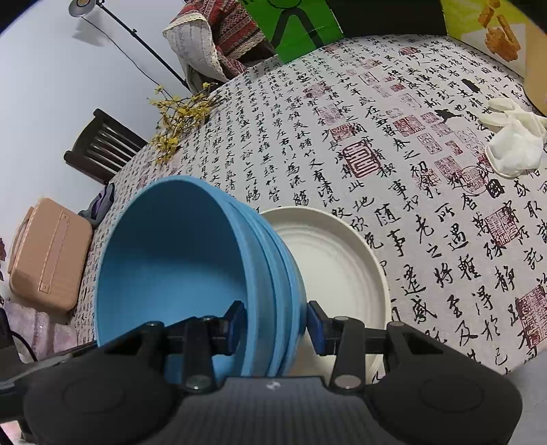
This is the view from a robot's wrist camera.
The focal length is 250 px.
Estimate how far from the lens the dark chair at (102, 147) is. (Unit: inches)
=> 37.9 inches
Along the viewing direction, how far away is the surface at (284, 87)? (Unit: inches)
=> 18.2 inches
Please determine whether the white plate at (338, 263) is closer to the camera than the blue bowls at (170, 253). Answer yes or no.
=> No
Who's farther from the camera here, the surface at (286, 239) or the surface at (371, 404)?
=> The surface at (286, 239)
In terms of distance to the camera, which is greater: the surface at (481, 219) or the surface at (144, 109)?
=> The surface at (144, 109)
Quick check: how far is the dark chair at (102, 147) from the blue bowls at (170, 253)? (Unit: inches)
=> 47.5 inches
